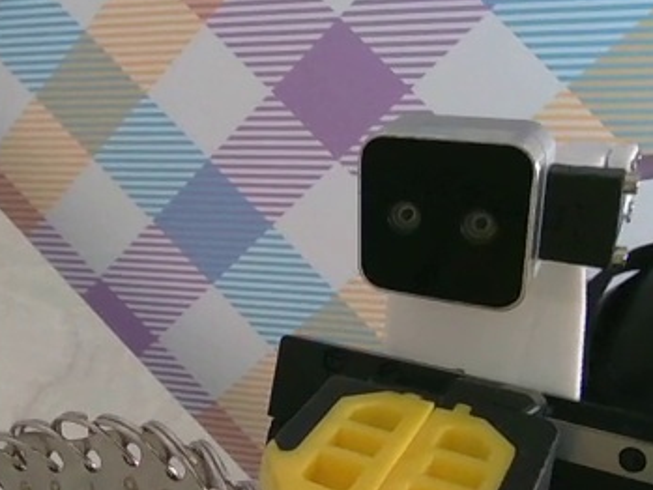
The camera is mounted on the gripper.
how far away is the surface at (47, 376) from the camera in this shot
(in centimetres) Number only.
56.4
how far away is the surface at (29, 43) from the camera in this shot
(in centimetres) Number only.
71.3
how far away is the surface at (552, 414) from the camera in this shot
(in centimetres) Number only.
19.1
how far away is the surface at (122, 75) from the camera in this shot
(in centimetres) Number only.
70.1
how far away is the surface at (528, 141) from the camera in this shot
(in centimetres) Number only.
17.3
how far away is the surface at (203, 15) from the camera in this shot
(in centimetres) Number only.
67.5
